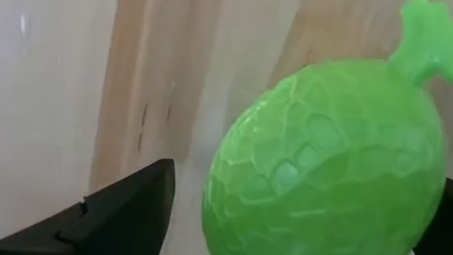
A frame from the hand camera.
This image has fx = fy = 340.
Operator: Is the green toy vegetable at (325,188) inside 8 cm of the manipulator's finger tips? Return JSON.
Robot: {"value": true}
